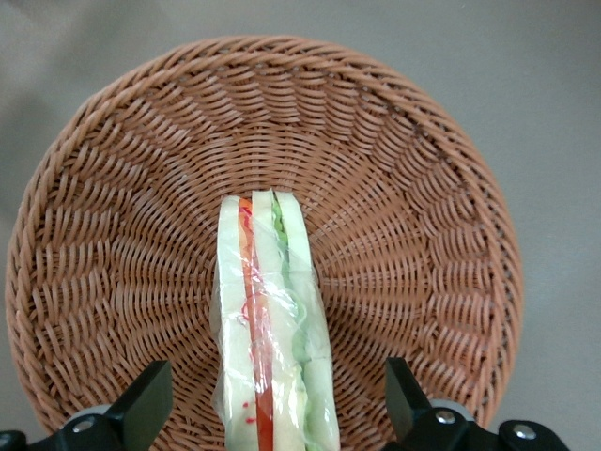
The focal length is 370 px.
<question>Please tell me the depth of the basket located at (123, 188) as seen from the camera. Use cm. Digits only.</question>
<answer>24.8</answer>
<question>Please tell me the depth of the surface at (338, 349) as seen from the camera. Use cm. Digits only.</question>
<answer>25.2</answer>
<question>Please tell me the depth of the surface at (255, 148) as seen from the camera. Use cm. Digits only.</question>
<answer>24.6</answer>
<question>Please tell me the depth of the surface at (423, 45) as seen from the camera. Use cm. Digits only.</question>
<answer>25.8</answer>
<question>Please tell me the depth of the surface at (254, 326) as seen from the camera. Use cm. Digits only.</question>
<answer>17.1</answer>
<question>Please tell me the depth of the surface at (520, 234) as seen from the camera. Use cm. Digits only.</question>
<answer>25.9</answer>
